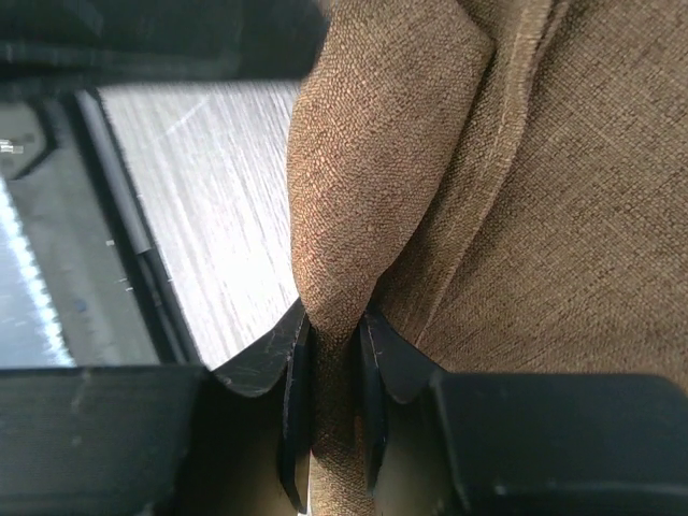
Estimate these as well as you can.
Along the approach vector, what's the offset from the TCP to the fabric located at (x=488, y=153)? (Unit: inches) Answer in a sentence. For the fingertips to be even with the fabric located at (x=488, y=153), the arm must advance 0.4 in.
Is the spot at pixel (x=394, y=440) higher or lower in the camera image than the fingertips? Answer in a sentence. In the camera image, the spot at pixel (x=394, y=440) appears lower than the fingertips.
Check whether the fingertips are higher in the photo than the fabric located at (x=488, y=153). No.
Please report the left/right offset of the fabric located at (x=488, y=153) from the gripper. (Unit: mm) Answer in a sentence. Seen from the wrist camera, the fabric located at (x=488, y=153) is offset from the fingertips by 40 mm right.
